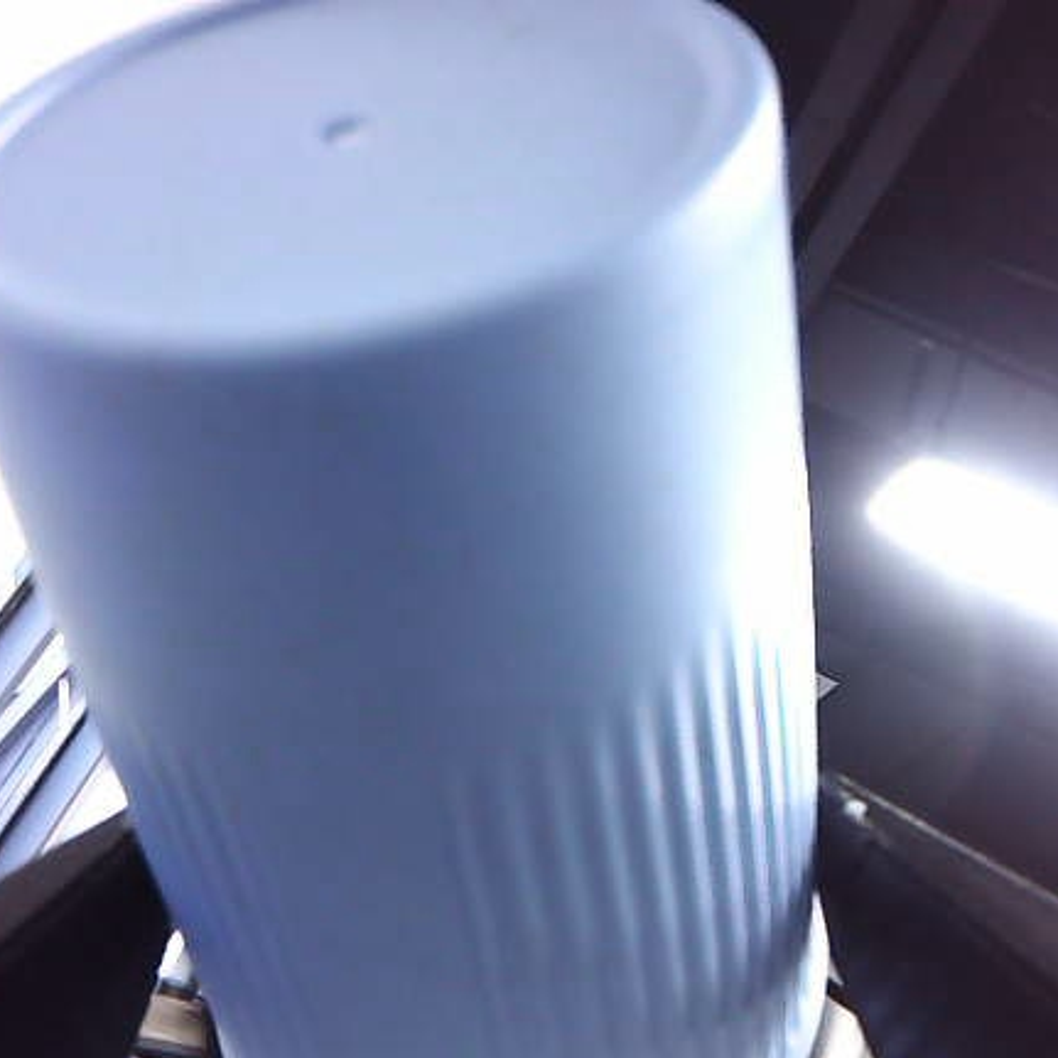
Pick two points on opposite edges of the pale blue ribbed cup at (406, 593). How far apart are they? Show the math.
Actual size ≈ 6.1 cm
Edge pixels: (60, 617), (809, 566)
Size in pixels = √((809 - 60)² + (617 - 566)²) = 751 px
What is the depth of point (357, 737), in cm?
8.0
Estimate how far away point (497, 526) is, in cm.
7.2
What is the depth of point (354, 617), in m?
0.075
